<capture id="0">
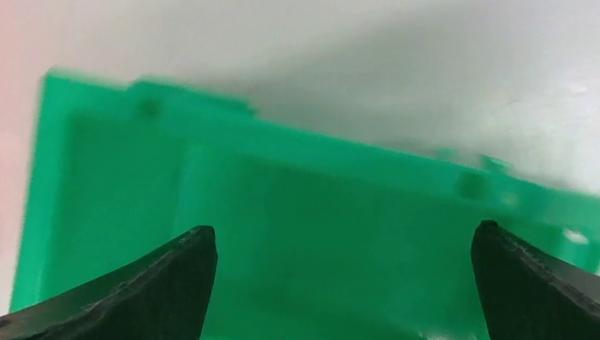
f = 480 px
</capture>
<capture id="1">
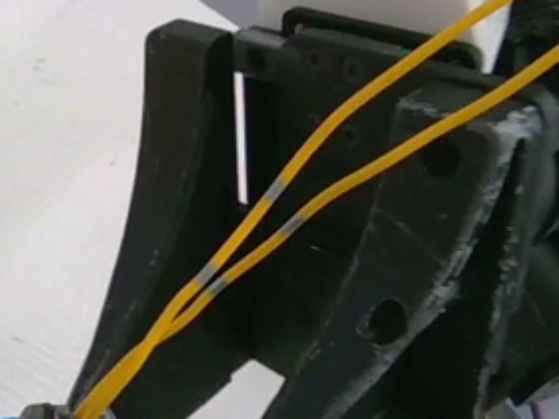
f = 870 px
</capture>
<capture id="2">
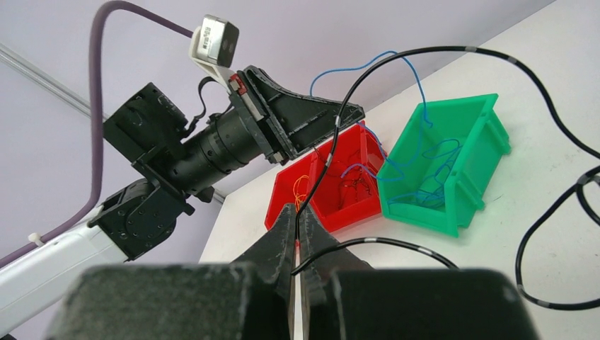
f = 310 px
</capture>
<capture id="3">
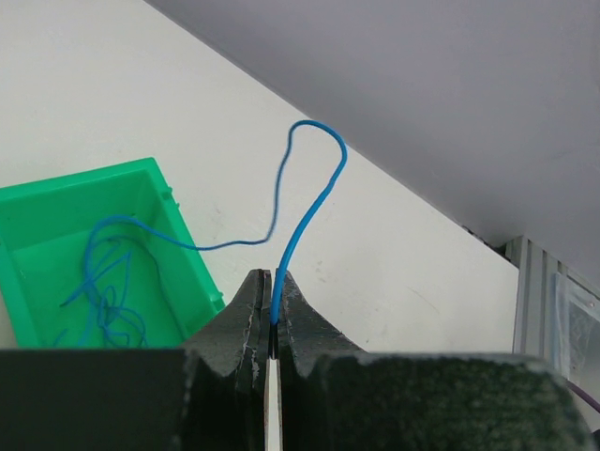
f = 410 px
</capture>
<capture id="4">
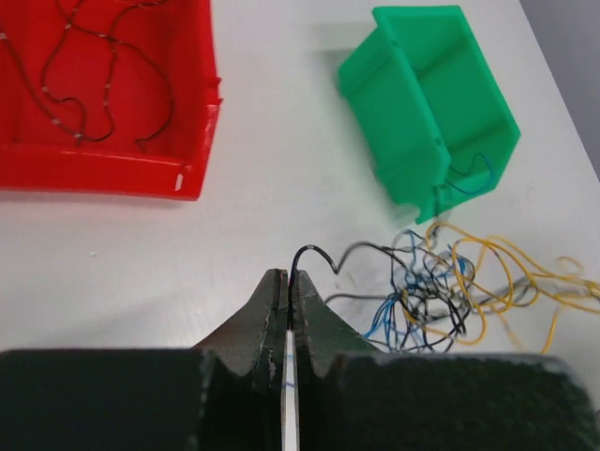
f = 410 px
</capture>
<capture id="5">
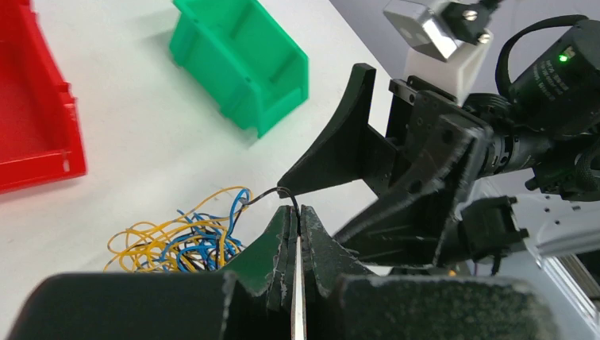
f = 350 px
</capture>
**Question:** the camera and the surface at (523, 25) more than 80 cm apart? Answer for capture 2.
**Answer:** no

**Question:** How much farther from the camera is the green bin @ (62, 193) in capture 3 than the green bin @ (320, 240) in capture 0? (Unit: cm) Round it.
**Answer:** 5

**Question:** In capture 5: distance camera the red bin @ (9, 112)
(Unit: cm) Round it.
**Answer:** 32

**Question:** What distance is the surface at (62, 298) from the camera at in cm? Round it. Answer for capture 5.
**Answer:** 3

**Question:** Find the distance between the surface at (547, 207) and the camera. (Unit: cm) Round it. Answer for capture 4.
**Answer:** 52

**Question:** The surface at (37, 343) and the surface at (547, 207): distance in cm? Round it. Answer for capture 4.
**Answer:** 55

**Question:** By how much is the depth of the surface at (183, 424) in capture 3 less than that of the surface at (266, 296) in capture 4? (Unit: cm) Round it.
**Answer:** 8

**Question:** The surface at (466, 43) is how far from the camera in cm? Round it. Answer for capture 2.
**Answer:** 60

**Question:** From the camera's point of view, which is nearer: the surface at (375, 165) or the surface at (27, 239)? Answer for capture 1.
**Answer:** surface at (375, 165)

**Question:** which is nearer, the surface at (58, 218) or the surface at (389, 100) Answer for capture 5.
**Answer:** surface at (58, 218)

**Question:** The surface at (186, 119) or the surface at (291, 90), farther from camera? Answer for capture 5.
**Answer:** surface at (291, 90)

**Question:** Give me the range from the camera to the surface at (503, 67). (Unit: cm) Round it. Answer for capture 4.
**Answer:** 56

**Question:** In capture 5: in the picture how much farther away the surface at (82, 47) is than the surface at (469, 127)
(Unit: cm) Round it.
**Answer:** 20

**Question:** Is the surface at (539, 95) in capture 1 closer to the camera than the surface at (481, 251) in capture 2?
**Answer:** yes

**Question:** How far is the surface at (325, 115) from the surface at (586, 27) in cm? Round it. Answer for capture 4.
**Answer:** 50

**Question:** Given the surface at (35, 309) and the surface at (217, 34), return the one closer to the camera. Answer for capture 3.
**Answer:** surface at (35, 309)

